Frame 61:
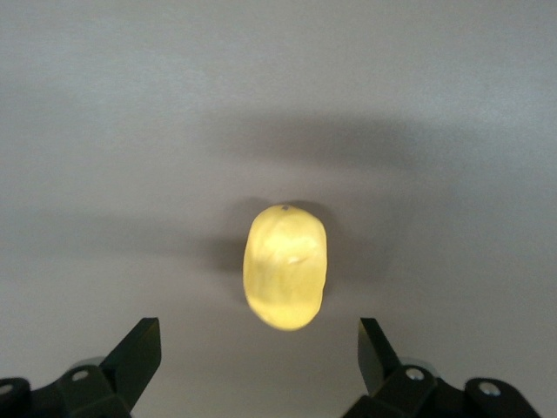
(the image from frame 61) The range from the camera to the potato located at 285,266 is 208 mm.
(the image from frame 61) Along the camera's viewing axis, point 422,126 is 236 mm out.
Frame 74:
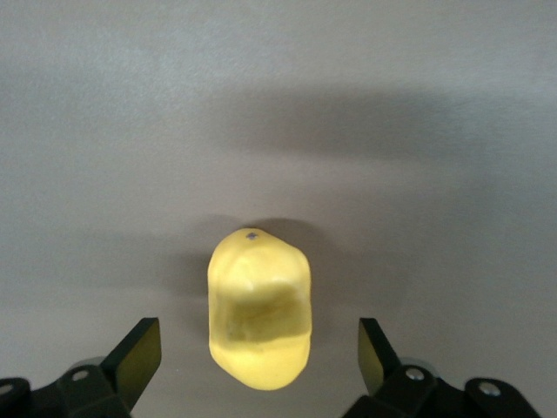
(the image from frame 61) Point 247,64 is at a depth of 223 mm.
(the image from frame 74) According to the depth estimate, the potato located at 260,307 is 155 mm from the camera.
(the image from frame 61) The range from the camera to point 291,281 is 211 mm.
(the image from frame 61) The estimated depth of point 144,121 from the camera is 232 mm.
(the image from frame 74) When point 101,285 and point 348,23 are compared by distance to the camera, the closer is point 348,23.
